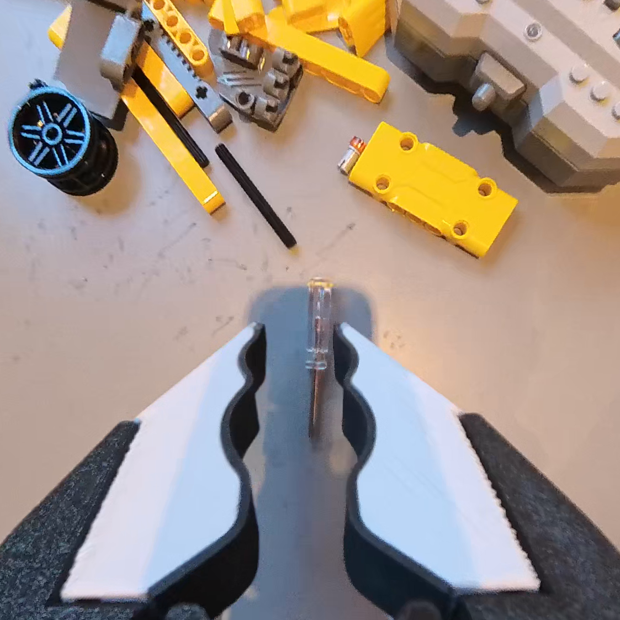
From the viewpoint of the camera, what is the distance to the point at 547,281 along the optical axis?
16.8cm

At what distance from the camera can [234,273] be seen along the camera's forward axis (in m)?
0.176

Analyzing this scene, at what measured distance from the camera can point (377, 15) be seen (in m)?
0.178

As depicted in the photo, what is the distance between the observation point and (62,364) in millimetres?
175

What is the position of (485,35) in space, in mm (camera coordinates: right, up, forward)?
(52, 80, 149)

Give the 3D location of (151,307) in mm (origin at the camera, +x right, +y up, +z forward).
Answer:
(-63, -1, 176)

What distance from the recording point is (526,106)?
0.509ft

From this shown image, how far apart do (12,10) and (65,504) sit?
20.8cm

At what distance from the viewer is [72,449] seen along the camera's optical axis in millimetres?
170

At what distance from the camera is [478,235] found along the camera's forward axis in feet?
0.536

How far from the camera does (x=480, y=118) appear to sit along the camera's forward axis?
17.7cm

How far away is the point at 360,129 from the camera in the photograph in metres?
0.180

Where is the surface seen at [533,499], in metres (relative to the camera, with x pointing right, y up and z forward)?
(0.039, -0.034, 0.073)
